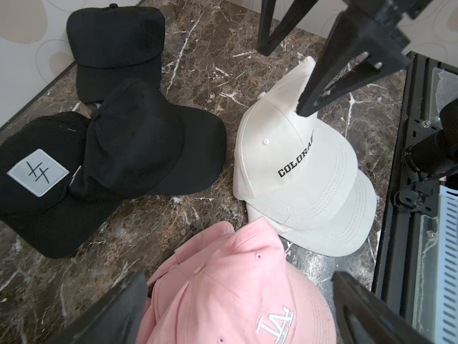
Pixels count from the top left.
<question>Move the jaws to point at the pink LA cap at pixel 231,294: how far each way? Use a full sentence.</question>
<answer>The in-plane displacement between the gripper axis and the pink LA cap at pixel 231,294 amounts to 0.2in to the left and 3.2in down.</answer>
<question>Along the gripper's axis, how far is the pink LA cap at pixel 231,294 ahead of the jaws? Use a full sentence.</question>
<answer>Projected onto the approach axis, the distance from the fingertips to the pink LA cap at pixel 231,294 comes to 1.8in.</answer>
